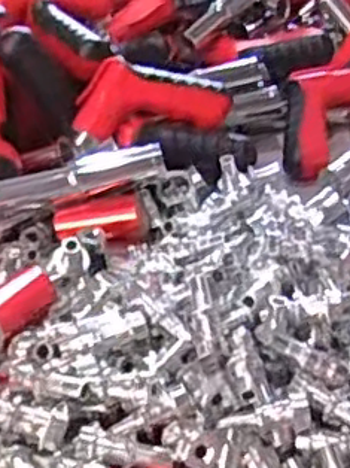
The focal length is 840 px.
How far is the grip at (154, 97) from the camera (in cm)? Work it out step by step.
Endpoints: (83, 90), (222, 125)
Physical size: about 12.2 cm
Apparent size = sqrt((222 - 83)^2 + (125 - 90)^2) = 143 px
Distance = focal length * physical size / apparent size = 840 * 12.2 / 143 = 71.7 cm
